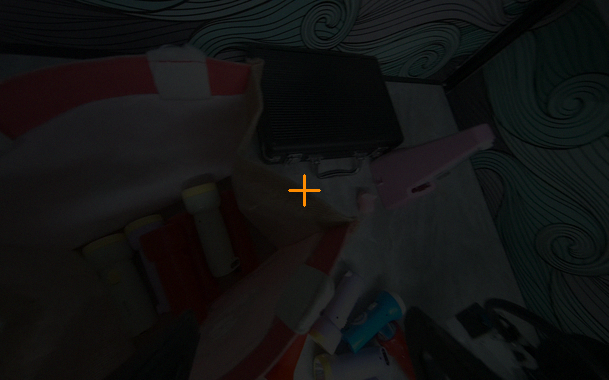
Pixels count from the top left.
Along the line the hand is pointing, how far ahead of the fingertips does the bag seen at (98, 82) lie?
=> around 98 millimetres
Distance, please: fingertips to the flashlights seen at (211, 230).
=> around 232 millimetres
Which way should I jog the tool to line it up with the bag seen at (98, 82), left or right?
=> left
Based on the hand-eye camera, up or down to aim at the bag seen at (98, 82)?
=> up
